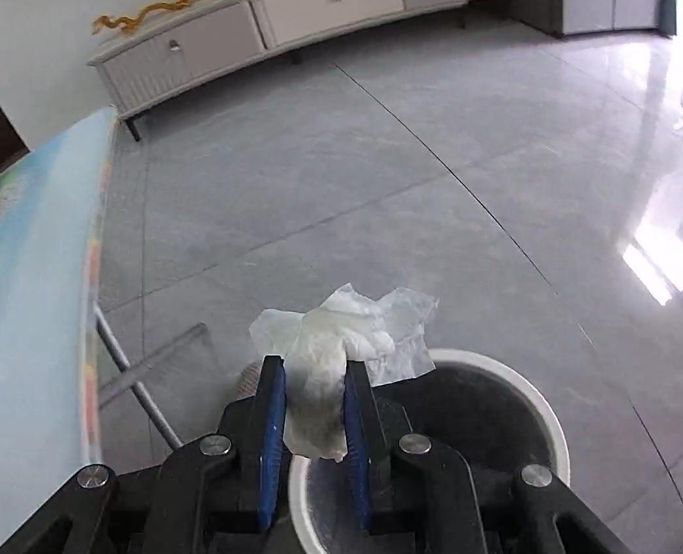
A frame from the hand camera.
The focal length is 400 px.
- Find the distance between the surface at (217, 314) and the surface at (319, 258). Answer in cm. Roughly is fine. Write numbers in words.
- twenty-four centimetres
- I need to know which is nearer the camera, the surface at (217, 314) or the surface at (234, 482).
- the surface at (234, 482)
- Compute the depth of the surface at (319, 258) in camera coordinates. Answer in cm. Roughly is fine. Write numbers in words.
- eighty-three centimetres
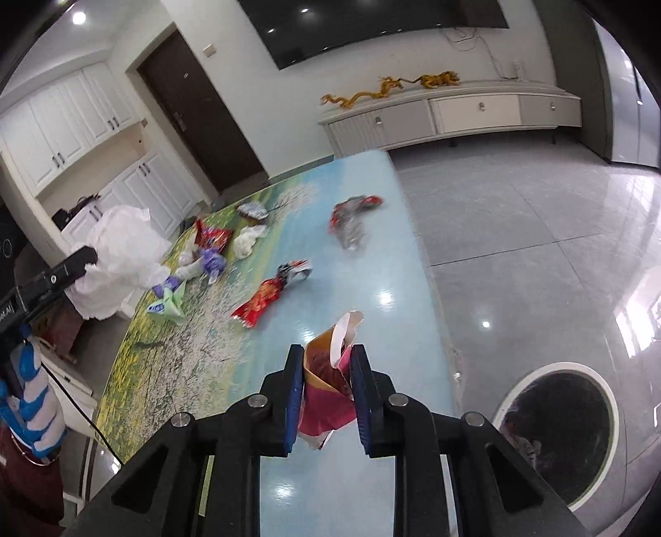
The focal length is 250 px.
- Find the distance between the surface at (343, 365) and the surface at (347, 446). Answer in cm. Roughly is fine. Write numbers in words.
- nine centimetres
- I need to know which is nearer the camera, the surface at (351, 147) or the surface at (325, 373).
- the surface at (325, 373)
- Compute the depth of the surface at (168, 192) in camera coordinates. Answer in cm. Roughly is fine. Write numbers in words.
- two hundred eleven centimetres
